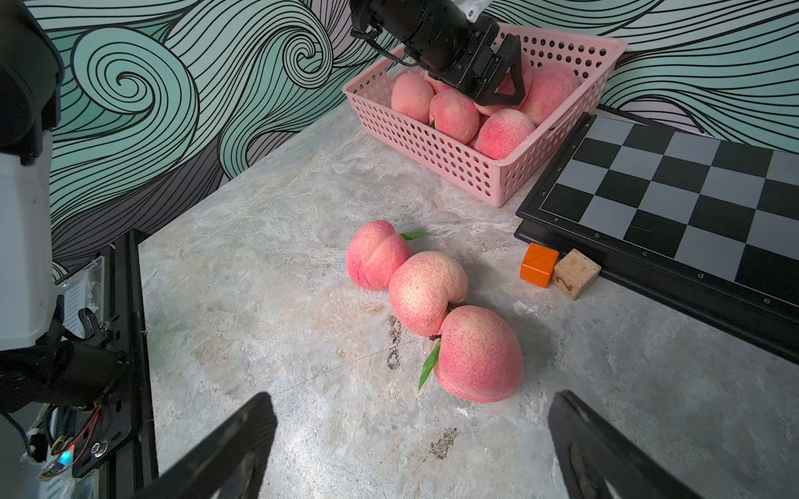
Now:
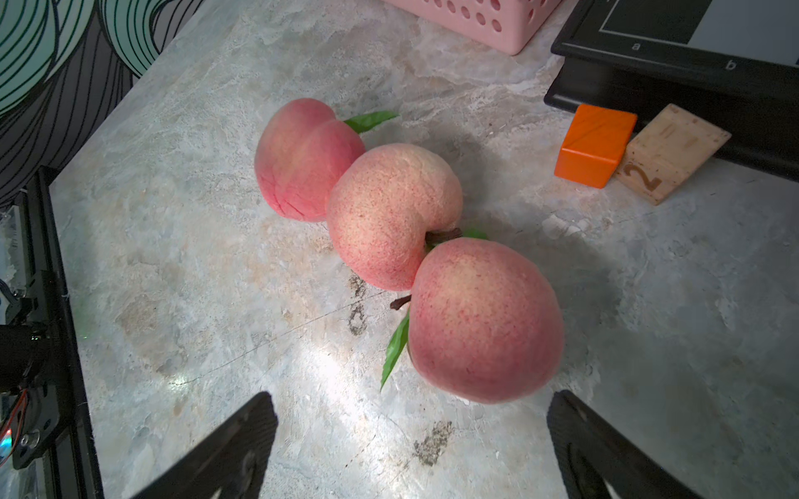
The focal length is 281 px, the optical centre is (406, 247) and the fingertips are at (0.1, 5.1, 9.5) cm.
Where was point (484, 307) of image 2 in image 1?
[482, 336]
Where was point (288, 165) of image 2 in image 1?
[370, 256]
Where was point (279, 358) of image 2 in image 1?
[333, 384]
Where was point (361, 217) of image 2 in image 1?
[416, 288]
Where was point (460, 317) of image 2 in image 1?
[470, 340]
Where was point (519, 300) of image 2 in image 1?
[498, 335]
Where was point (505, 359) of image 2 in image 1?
[491, 362]
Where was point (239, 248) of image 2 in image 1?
[306, 305]
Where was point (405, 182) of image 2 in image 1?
[440, 273]
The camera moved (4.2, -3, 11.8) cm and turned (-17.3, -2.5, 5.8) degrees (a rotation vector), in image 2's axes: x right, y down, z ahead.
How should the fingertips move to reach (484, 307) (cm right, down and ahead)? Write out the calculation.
In image 1: (482, 336)
Lens distortion: small, but non-square pixels can throw off triangulation
Depth: about 10.7 cm
Right of the camera = (x - centre x) * depth / focal length = (484 - 406) * 10.7 / 281 = 3.0 cm
Down from the camera = (y - centre y) * depth / focal length = (307 - 247) * 10.7 / 281 = 2.3 cm
Offset = (right, down, depth) - fingertips = (3.0, 2.3, 10.7) - (0.1, 5.1, 9.5) = (2.9, -2.8, 1.2) cm
Between the fingers? no
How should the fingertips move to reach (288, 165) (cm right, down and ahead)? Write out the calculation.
In image 1: (370, 256)
Lens distortion: small
Corrected for the turn = (370, 256) rotated by (17.3, 2.5, -5.8) degrees = (378, 173)
Parallax in x = 378 - 288 = 90 px
Pixels from centre = 378 - 406 = -28 px
Depth = (focal length * move right - pixels from centre * move ahead) / parallax = (281 * 4.2 - (-28) * 11.8) / 90 = (1180.2 - (-330.4)) / 90 = 1510.6 / 90 = 16.8 cm
Right of the camera: about -7.1 cm
Down from the camera: about -4.6 cm
Offset = (right, down, depth) - fingertips = (-7.1, -4.6, 16.8) - (0.1, 5.1, 9.5) = (-7.2, -9.7, 7.3) cm
Between the fingers? no
